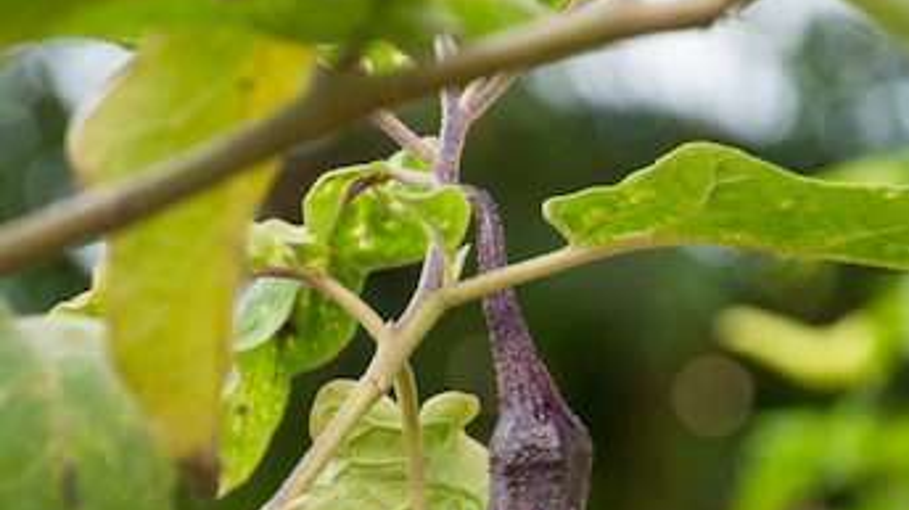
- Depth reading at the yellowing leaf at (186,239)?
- approximately 707 mm
